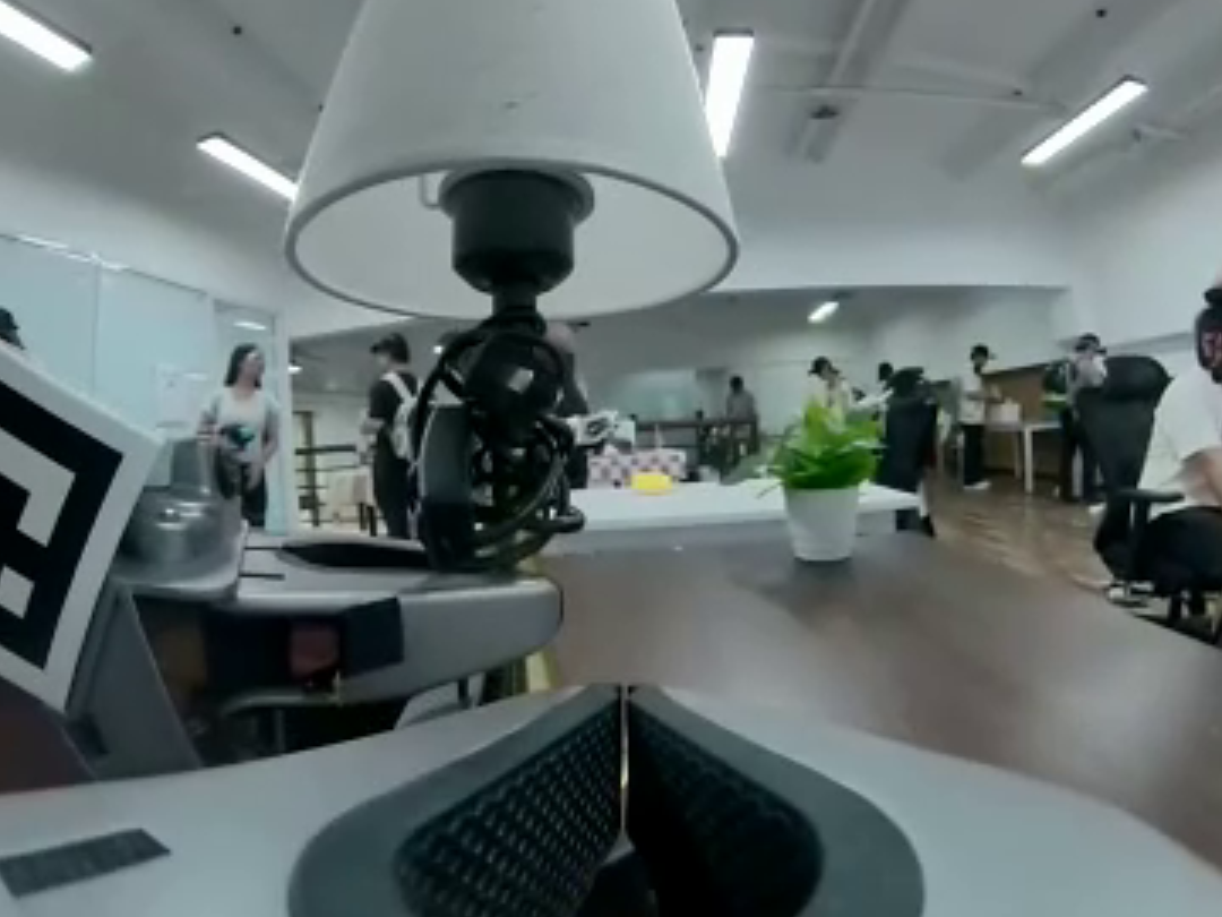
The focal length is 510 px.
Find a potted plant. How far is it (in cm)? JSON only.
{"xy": [823, 466], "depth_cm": 64.8}
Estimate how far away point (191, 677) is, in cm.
9.7
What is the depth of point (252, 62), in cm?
235.8
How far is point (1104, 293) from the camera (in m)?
3.50
